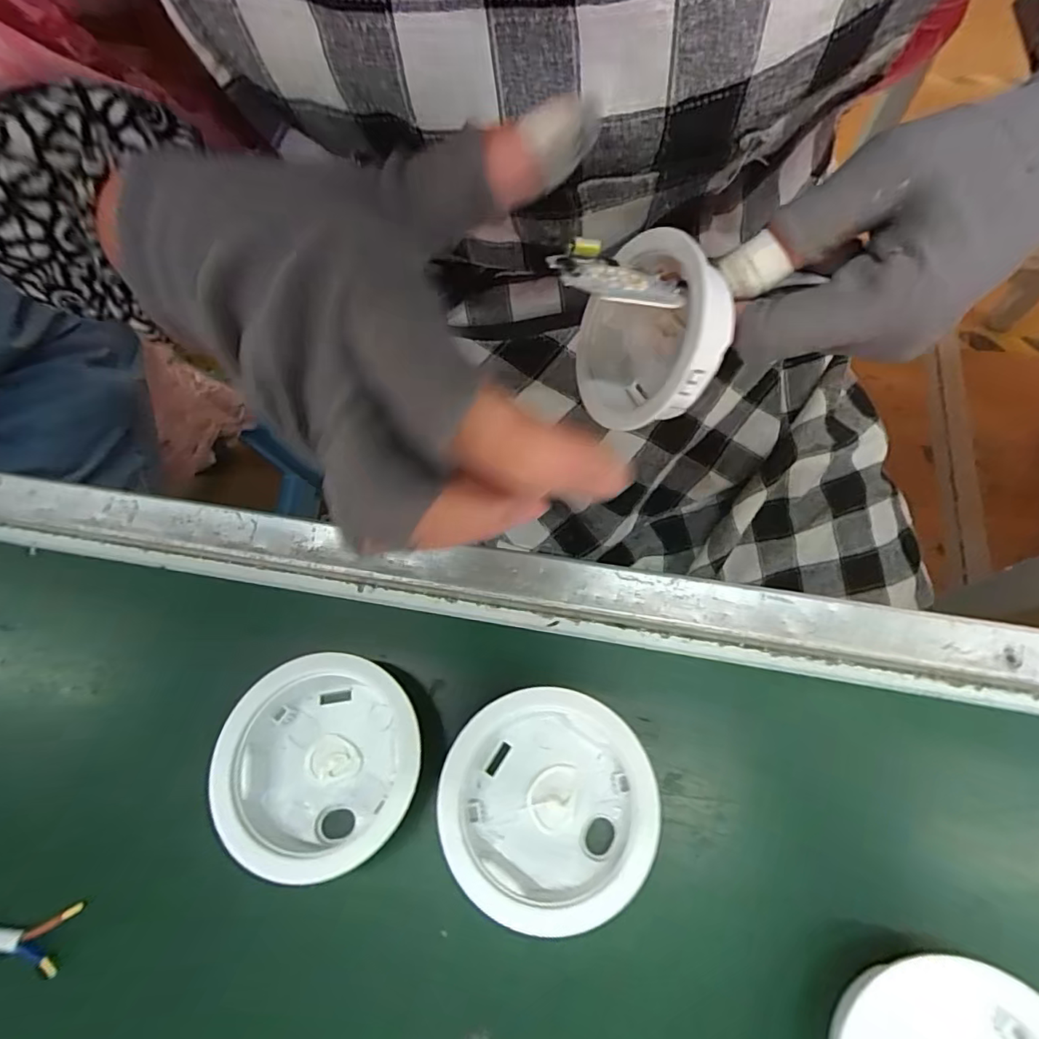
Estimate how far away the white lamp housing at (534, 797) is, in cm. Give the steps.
Opposite edges: (548, 686), (548, 939)
Actual size: about 9.0 cm
Size in the image = 939 - 686 = 253 px
Focal length: about 550 px
Depth = focal length * actual size / size in the image = 550 * 9.0 / 253 = 19.6 cm
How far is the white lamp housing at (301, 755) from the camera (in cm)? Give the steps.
Opposite edges: (313, 654), (313, 886)
Actual size: about 8.6 cm
Size in the image = 886 - 654 = 232 px
Depth = focal length * actual size / size in the image = 550 * 8.6 / 232 = 20.4 cm
